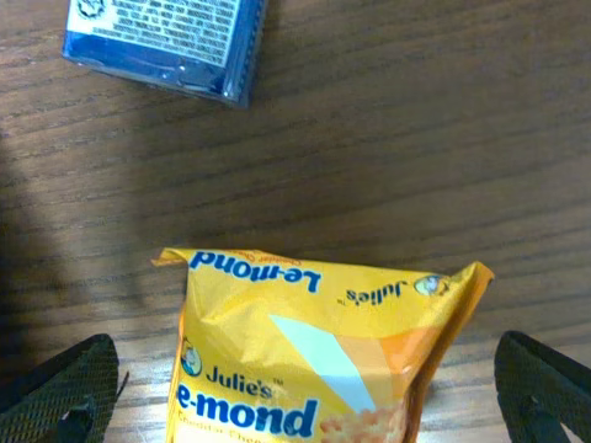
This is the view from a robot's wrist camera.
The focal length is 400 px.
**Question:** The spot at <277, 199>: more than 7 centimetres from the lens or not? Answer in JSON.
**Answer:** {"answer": true}

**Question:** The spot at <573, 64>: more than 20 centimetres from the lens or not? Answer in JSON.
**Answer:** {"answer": false}

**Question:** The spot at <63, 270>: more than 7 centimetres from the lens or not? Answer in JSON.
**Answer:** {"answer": true}

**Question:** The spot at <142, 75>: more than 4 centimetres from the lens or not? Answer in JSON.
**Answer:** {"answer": true}

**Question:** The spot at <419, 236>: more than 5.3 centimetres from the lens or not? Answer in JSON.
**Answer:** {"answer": true}

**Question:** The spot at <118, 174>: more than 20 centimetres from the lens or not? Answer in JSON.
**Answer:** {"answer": false}

